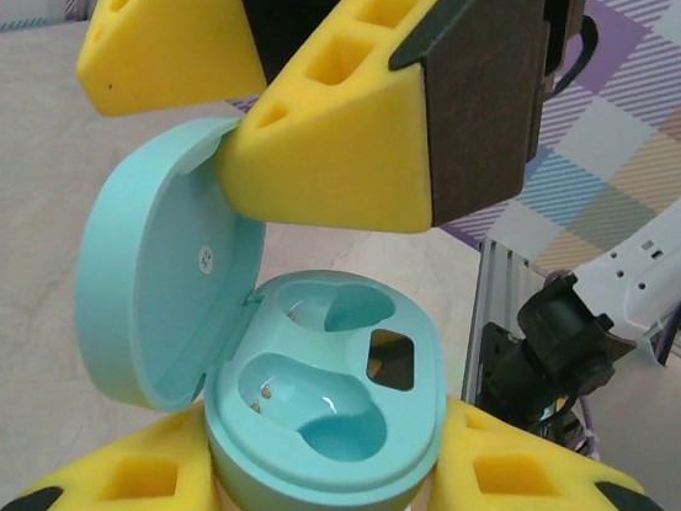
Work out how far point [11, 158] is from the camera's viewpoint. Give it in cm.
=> ~45.9 cm
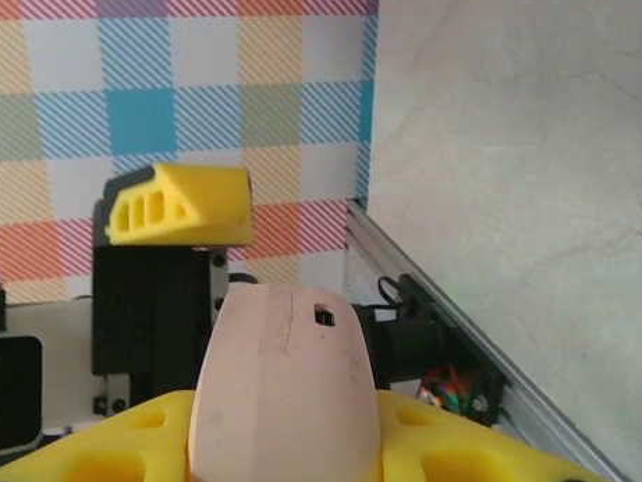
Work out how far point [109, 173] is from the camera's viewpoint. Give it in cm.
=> ~71.7 cm
